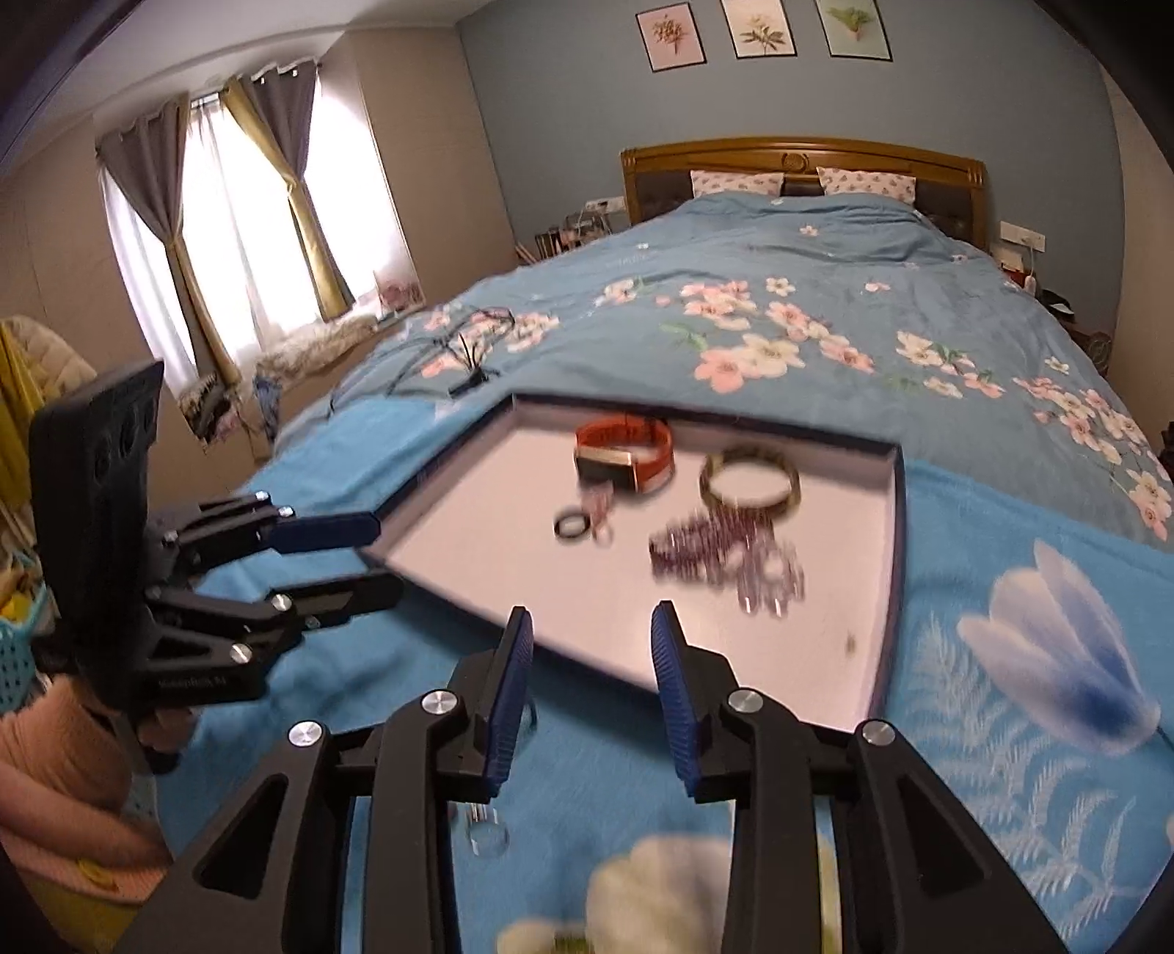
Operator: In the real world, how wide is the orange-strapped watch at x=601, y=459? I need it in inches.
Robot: 2.4 in or so.
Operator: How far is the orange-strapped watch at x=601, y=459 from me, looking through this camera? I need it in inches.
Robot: Maybe 10.9 in.
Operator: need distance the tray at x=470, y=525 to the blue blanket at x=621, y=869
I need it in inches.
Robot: My estimate is 8.9 in.
